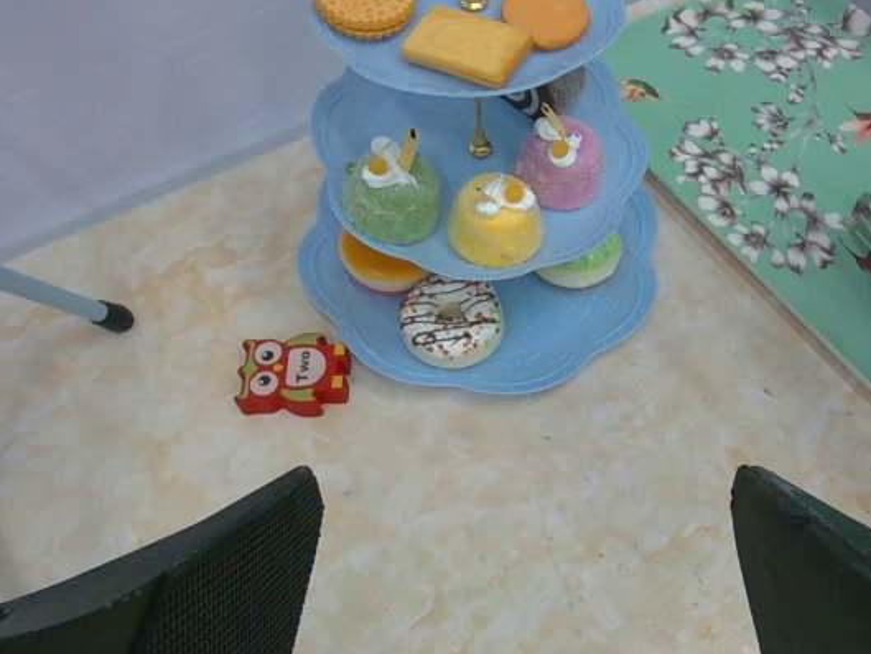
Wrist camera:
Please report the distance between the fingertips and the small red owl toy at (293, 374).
Looks like 346 mm.
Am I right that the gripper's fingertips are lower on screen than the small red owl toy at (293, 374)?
Yes.
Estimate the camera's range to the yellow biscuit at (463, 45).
Close to 328 mm.
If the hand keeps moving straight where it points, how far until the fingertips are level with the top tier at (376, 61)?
Roughly 252 mm.
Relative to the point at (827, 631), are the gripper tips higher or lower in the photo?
In the photo, the gripper tips appear higher than the point at (827, 631).
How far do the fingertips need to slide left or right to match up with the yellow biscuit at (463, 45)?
My estimate is 29 mm to the left.
